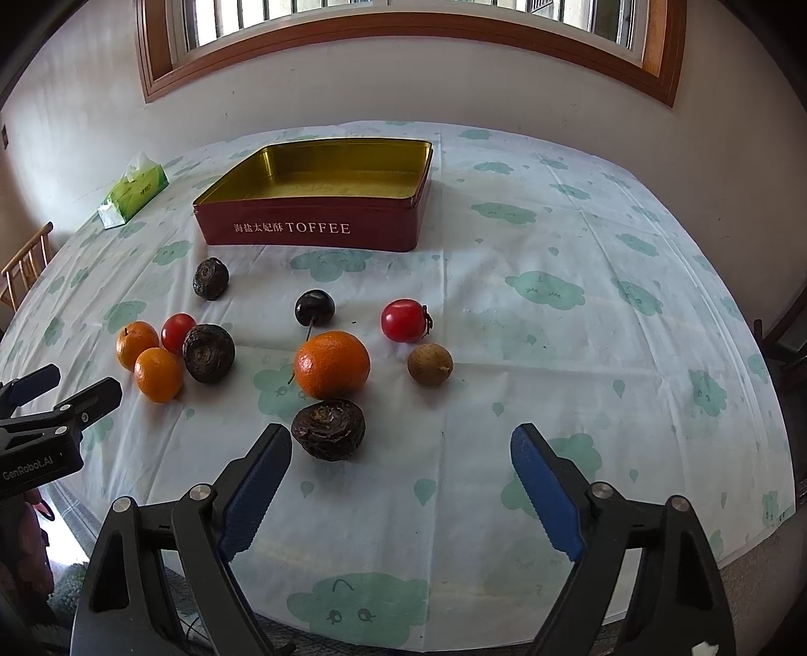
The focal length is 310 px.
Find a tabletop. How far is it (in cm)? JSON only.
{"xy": [580, 353], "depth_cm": 19.9}
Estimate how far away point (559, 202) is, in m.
0.34
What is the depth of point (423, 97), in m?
0.57
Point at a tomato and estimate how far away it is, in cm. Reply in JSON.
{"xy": [404, 321], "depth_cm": 19.0}
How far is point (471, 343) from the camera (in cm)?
20.3
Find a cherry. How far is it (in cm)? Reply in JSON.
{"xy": [314, 308], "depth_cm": 20.0}
